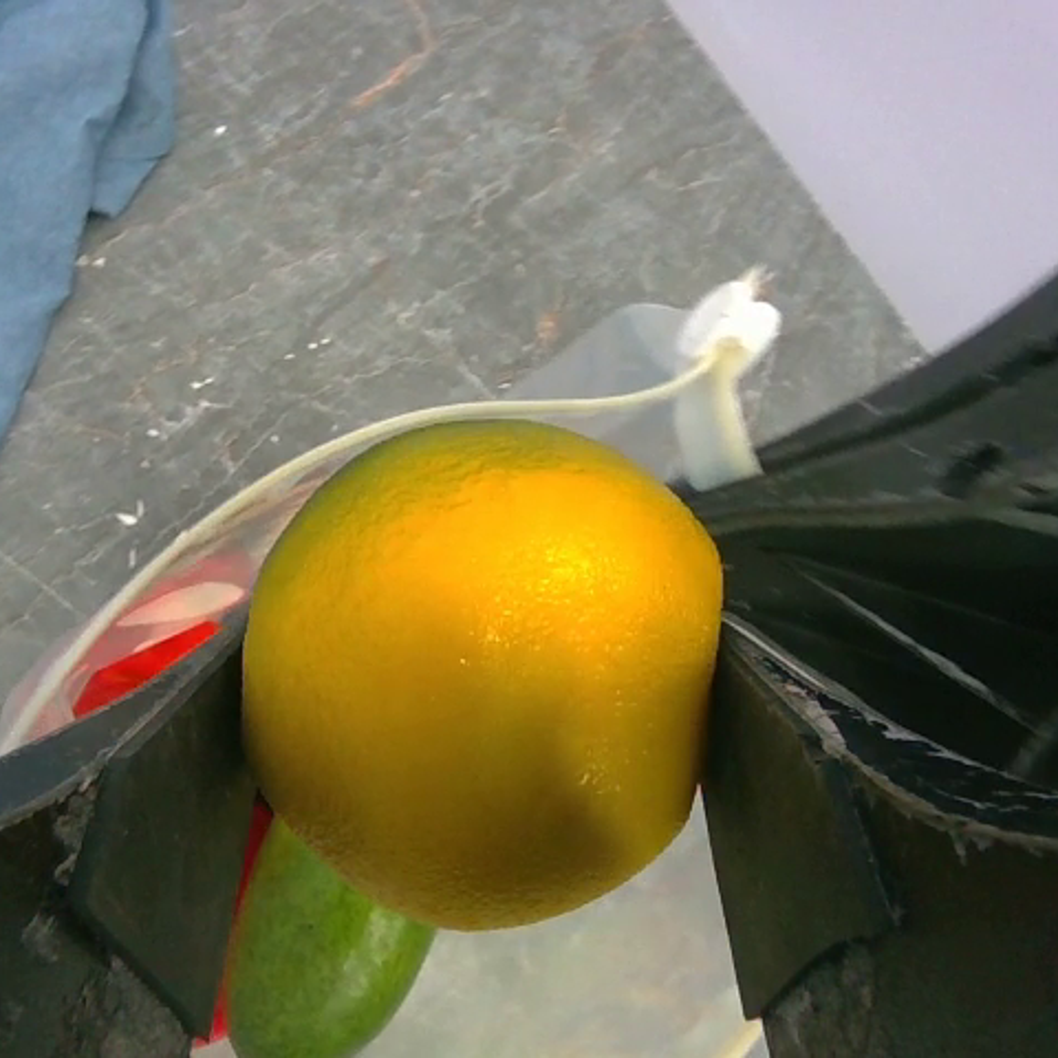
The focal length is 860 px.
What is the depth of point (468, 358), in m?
0.456
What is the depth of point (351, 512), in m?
0.111
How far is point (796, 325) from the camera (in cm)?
55.8
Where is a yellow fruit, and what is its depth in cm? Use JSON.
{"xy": [481, 640], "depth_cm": 10.2}
